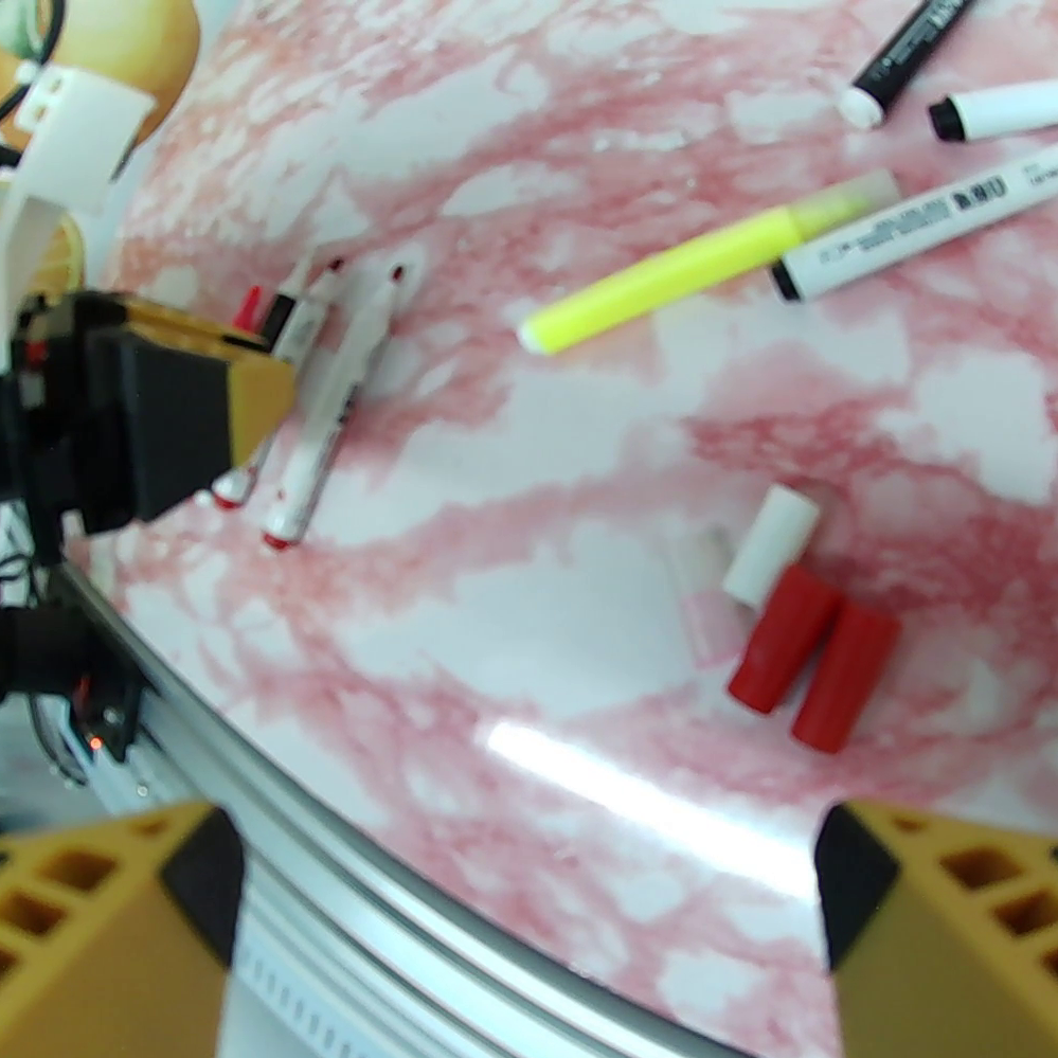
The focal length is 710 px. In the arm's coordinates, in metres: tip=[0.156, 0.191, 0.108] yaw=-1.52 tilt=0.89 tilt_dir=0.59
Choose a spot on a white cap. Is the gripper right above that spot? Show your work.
White cap: pixel (785, 525)
Spot straight below the gripper: (753, 771)
Offset right in the picture ≈ 0.015 m
Offset up in the picture ≈ 0.064 m
Picture right, in the arm's axes = (cos(yaw), sin(yaw)) = (cos(-1.52), sin(-1.52)) = (0.051, -0.999)
Picture up, in the arm's axes = (-sin(yaw), cos(yaw)) = (0.999, 0.051)
Move = offset right · picture right + offset up · picture up = 0.015 · (0.051, -0.999) + 0.064 · (0.999, 0.051) = (0.065, -0.012) m
New position = tip + move = (0.156, 0.191) + (0.065, -0.012) = (0.221, 0.179) m
Length of the move = √(0.065² + (-0.012)²) = 0.066 m
Lined up (within 0.02 m)? 0.066 ≥ 0.02, so no
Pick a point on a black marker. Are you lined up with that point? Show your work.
Black marker: pixel (874, 92)
Spot straight below the gripper: (753, 771)
Offset right in the picture ≈ 0.073 m
Offset up in the picture ≈ 0.196 m
Picture right, in the arm's axes = (cos(yaw), sin(yaw)) = (cos(-1.52), sin(-1.52)) = (0.051, -0.999)
Picture up, in the arm's axes = (-sin(yaw), cos(yaw)) = (0.999, 0.051)
Move = offset right · picture right + offset up · picture up = 0.073 · (0.051, -0.999) + 0.196 · (0.999, 0.051) = (0.200, -0.063) m
New position = tip + move = (0.156, 0.191) + (0.200, -0.063) = (0.356, 0.128) m
Length of the move = √(0.200² + (-0.063)²) = 0.210 m
Lined up (within 0.02 m)? 0.210 ≥ 0.02, so no
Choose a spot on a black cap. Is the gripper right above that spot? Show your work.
Black cap: pixel (945, 114)
Spot straight below the gripper: (753, 771)
Offset right in the picture ≈ 0.093 m
Offset up in the picture ≈ 0.180 m
Picture right, in the arm's axes = (cos(yaw), sin(yaw)) = (cos(-1.52), sin(-1.52)) = (0.051, -0.999)
Picture up, in the arm's axes = (-sin(yaw), cos(yaw)) = (0.999, 0.051)
Move = offset right · picture right + offset up · picture up = 0.093 · (0.051, -0.999) + 0.180 · (0.999, 0.051) = (0.185, -0.084) m
New position = tip + move = (0.156, 0.191) + (0.185, -0.084) = (0.341, 0.107) m
Length of the move = √(0.185² + (-0.084)²) = 0.203 m
Lined up (within 0.02 m)? 0.203 ≥ 0.02, so no
